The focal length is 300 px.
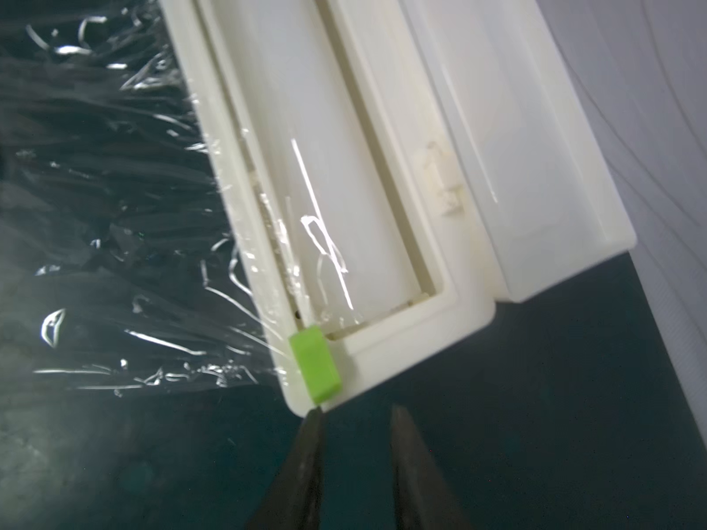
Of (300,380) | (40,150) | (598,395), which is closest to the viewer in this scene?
(300,380)

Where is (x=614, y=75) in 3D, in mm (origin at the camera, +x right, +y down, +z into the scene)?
(231, -157, 270)

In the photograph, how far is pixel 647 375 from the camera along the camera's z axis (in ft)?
0.919

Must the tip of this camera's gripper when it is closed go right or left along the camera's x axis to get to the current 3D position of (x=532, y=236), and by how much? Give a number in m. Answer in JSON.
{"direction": "right", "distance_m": 0.080}

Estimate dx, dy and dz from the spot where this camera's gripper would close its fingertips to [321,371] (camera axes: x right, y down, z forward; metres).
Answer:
(-0.013, -0.017, 0.006)

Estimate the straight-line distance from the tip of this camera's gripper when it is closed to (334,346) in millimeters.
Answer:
28

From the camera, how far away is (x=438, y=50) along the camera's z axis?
0.437 feet

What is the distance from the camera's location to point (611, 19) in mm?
263

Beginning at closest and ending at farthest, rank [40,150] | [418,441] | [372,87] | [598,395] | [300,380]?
1. [418,441]
2. [300,380]
3. [372,87]
4. [40,150]
5. [598,395]

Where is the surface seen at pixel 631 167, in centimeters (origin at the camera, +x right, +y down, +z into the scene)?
(25.1, -8.3, 27.7)

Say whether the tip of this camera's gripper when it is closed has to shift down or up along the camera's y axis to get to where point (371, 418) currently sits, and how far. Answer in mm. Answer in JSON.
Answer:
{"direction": "down", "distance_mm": 41}

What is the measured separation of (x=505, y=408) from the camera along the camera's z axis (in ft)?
0.748

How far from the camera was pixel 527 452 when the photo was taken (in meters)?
0.229

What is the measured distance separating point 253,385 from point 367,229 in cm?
10.9

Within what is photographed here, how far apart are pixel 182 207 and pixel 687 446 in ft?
1.503

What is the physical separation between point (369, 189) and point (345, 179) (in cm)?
1.2

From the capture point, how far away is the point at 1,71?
15.5cm

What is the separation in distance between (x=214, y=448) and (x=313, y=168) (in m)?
0.148

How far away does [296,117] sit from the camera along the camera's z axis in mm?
129

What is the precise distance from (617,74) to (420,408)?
0.316m

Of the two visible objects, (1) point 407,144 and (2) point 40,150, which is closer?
(1) point 407,144

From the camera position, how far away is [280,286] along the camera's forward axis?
0.353ft

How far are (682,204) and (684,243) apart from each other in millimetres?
30

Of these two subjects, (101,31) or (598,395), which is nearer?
(101,31)

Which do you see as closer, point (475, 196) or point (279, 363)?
point (279, 363)

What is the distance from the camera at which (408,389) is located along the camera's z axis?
20.3 cm

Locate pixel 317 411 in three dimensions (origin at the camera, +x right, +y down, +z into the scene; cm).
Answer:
(-1.1, 4.2, 9.2)
